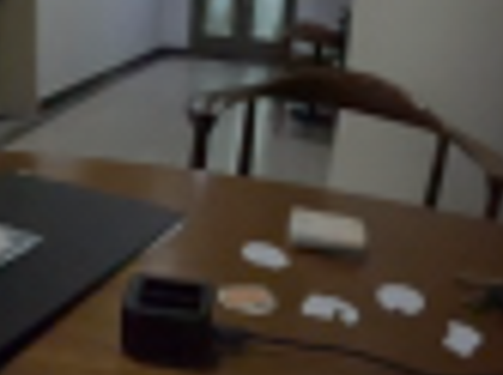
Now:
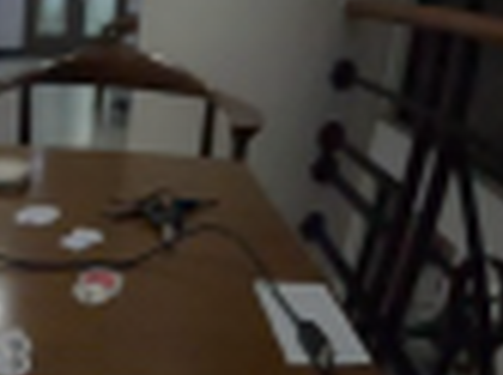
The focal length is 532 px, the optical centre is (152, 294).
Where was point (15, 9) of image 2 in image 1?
[181, 7]
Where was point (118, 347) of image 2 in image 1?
out of view
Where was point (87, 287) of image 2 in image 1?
out of view
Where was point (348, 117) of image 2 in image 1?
out of view
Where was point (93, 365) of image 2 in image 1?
out of view
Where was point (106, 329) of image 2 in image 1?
out of view
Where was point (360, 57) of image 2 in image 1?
out of view
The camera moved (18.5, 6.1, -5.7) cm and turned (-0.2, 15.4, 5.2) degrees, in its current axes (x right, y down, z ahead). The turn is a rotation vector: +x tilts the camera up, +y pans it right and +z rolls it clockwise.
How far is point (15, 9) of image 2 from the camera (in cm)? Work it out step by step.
Match in image 1: (181, 7)
Lens distortion: too large to triangulate
Estimated depth: about 569.2 cm
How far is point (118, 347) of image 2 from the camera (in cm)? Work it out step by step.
Match in image 1: out of view, so can't triangulate
Estimated depth: about 31.6 cm
